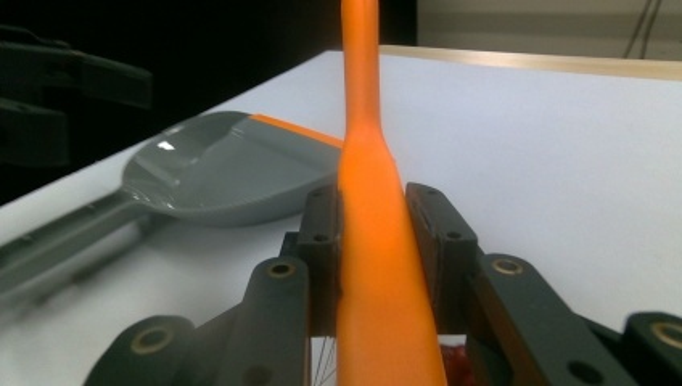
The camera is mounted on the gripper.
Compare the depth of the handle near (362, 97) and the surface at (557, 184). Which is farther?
surface at (557, 184)
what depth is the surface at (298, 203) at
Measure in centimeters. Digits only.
21.3
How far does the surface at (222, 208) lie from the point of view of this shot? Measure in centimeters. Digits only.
19.2
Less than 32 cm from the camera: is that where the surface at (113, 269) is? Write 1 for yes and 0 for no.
1
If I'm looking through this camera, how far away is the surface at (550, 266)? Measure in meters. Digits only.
0.159
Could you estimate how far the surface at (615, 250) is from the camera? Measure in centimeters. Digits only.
16.0
